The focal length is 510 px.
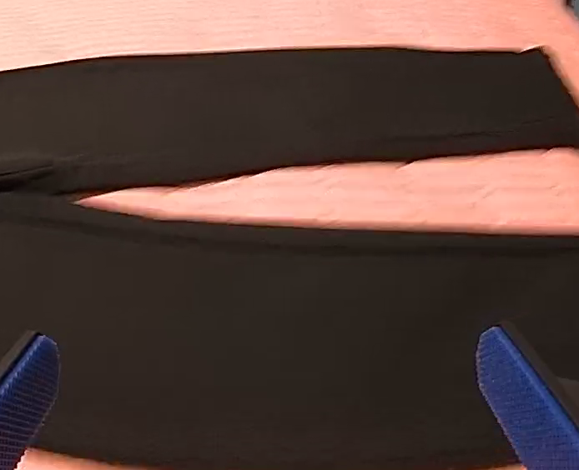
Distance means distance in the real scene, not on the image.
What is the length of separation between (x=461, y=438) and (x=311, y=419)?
8.9 cm

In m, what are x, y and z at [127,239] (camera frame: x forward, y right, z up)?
(0.370, -0.119, -0.005)

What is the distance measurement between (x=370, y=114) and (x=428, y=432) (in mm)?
286

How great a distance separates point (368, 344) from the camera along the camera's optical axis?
1.030 feet

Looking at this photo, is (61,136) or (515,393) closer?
(515,393)

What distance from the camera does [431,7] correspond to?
614 mm

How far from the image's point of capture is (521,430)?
9.2 centimetres

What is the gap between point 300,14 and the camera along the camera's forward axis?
0.599m

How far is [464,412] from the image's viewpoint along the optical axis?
283 millimetres

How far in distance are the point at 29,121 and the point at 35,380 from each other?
17.64 inches

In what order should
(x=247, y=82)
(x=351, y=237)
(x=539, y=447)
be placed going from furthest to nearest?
(x=247, y=82)
(x=351, y=237)
(x=539, y=447)

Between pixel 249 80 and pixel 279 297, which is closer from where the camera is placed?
pixel 279 297

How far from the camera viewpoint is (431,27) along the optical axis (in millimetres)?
576

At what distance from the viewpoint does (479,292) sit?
1.095ft

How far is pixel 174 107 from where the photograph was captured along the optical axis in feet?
1.553

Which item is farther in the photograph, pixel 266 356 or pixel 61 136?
pixel 61 136

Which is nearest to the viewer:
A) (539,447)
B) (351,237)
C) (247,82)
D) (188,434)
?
(539,447)

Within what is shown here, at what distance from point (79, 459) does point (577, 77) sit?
1.967ft

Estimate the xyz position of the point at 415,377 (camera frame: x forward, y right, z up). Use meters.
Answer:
(0.299, 0.076, -0.086)

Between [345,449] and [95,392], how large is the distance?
6.04 inches

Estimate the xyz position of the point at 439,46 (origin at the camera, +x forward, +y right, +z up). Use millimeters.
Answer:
(544, 173, 211)

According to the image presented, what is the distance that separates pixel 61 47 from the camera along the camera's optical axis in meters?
0.583

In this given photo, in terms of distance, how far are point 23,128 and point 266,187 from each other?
0.261m
